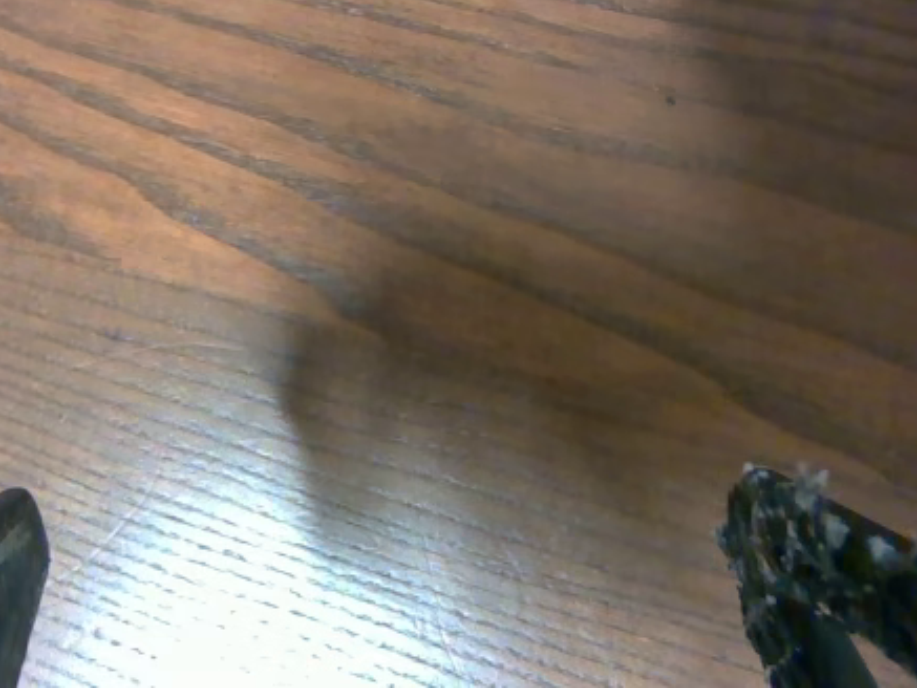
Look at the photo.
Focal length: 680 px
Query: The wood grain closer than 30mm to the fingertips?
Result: no
